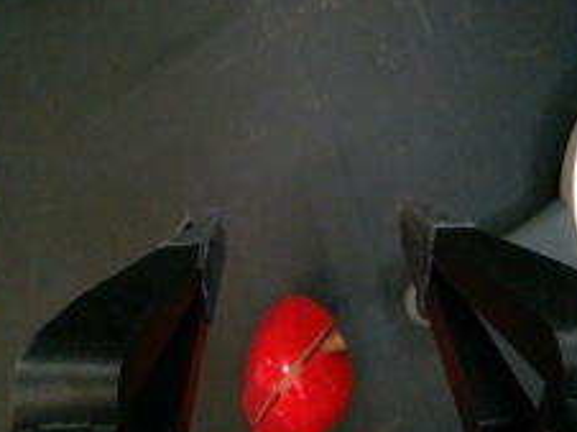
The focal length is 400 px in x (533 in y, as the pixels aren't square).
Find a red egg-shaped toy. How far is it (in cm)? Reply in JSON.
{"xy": [299, 371], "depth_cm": 17.9}
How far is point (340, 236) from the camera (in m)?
0.227
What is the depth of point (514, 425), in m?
0.100
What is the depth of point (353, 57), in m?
0.239
